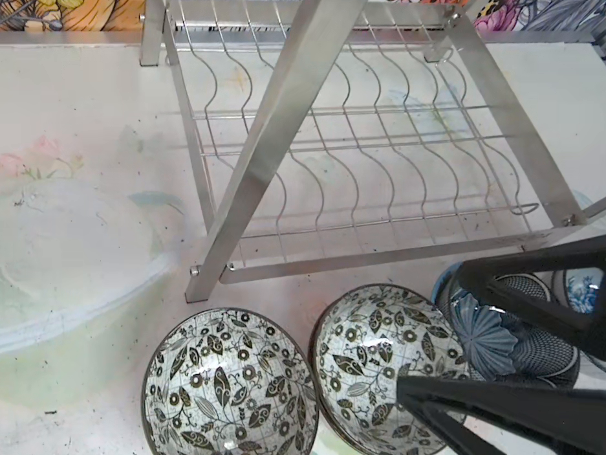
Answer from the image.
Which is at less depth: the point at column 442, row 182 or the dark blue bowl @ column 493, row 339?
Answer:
The dark blue bowl @ column 493, row 339
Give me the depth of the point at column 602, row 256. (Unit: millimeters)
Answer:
Approximately 252 millimeters
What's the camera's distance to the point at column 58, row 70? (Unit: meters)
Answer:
Approximately 0.425 meters
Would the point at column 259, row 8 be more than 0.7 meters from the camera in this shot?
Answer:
Nope
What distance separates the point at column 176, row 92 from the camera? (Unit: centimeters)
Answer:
Approximately 46.9 centimeters
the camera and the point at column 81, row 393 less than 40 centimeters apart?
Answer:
Yep
